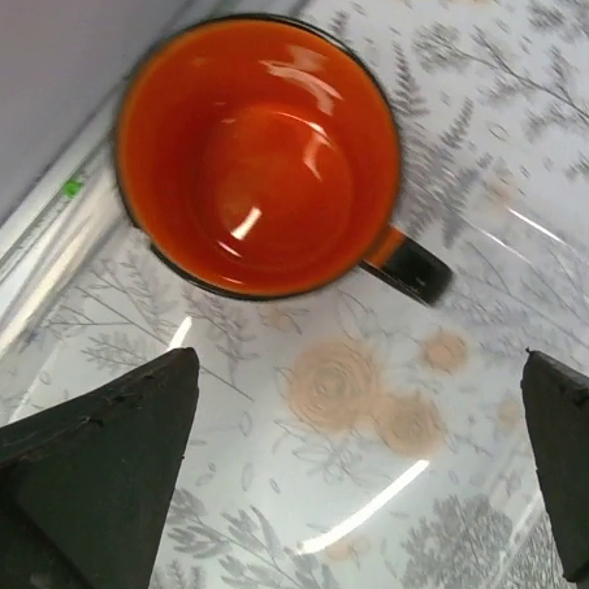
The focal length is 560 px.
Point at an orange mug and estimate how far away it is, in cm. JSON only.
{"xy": [259, 154], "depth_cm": 25.1}
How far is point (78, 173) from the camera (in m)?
0.29
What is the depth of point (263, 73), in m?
0.19
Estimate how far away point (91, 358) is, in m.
0.25
